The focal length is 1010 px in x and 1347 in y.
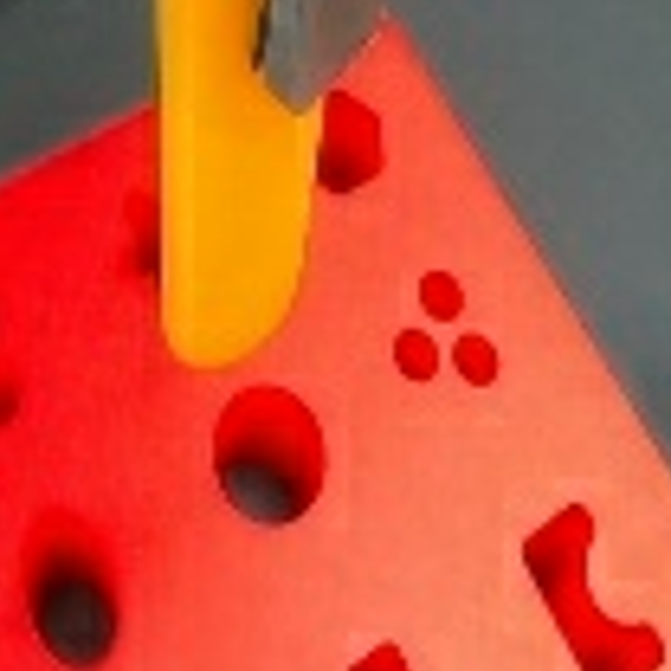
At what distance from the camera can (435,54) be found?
0.456m

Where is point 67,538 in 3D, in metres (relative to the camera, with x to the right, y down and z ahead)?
(-0.084, 0.048, 0.315)

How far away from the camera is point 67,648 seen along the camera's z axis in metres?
0.329

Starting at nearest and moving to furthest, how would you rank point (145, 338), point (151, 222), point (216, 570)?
point (216, 570), point (145, 338), point (151, 222)

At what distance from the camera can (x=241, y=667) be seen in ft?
0.983

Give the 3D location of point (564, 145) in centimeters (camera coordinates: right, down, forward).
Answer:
(9.7, -6.2, 45.1)

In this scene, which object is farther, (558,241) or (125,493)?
(558,241)

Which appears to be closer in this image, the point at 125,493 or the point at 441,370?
the point at 125,493

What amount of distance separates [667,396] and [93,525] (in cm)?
22.9

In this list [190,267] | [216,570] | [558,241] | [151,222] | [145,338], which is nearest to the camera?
[190,267]

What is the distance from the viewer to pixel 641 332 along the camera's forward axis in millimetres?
425

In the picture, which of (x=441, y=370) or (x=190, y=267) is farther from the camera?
(x=441, y=370)

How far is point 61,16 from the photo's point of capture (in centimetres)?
42.7

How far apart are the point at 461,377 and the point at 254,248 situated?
175mm

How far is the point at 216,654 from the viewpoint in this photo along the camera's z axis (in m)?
0.300

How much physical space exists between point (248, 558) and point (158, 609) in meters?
0.030

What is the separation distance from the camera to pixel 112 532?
0.305 m

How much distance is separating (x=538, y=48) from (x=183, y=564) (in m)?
0.259

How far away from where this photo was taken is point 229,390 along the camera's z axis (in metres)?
0.327

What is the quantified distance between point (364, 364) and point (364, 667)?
7.1 centimetres

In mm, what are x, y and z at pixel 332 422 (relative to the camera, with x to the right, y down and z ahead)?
(-2, 20, 331)

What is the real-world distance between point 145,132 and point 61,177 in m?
0.033

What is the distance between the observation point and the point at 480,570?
1.061 feet
